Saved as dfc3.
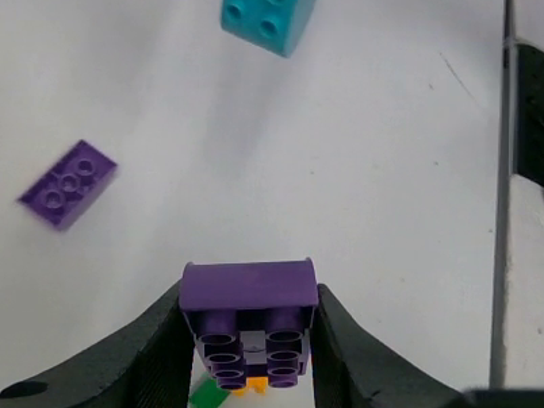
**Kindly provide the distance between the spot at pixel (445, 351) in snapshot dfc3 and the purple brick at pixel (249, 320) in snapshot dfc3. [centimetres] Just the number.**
35.7

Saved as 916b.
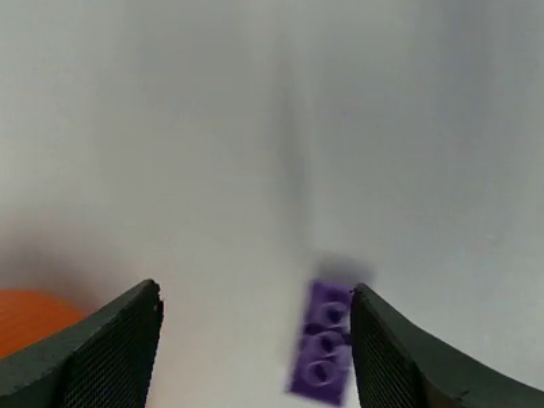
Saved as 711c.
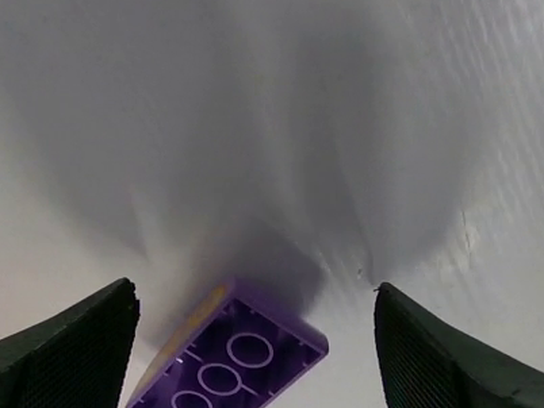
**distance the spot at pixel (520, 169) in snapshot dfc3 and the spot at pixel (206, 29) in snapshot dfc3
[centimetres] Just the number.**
34.5

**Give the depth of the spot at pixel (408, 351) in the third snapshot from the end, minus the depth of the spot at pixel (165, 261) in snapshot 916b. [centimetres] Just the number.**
9.7

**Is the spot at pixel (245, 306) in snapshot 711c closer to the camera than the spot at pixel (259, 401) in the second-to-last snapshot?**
yes

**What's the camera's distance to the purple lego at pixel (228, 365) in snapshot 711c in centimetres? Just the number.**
15.0

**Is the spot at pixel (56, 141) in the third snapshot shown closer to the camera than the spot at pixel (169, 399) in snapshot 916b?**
yes

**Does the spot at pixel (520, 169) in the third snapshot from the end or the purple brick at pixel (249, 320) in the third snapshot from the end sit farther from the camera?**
spot at pixel (520, 169) in the third snapshot from the end

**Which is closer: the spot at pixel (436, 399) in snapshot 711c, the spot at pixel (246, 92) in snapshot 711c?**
spot at pixel (436, 399) in snapshot 711c

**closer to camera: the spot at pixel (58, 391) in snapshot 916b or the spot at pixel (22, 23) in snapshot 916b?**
spot at pixel (58, 391) in snapshot 916b

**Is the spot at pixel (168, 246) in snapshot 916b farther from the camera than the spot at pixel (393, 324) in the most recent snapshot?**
yes

